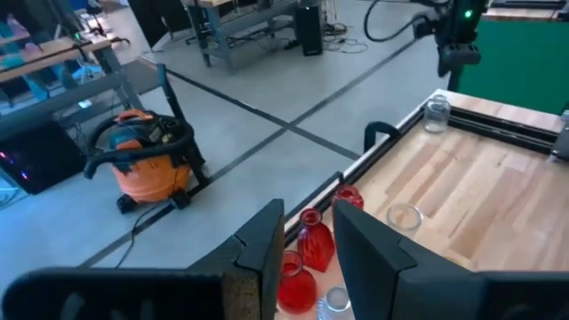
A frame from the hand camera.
Camera distance of the point at [213, 110] (m)? Answer: 2.95 m
What's the range from the camera to the point at [101, 193] (m)? Answer: 2.20 m
From where this photo was taken, how far away is the point at [316, 153] (m)? Answer: 2.18 m
Compare the depth of the point at [45, 92] and the point at [34, 234]; which is closer to the camera? Answer: the point at [34, 234]
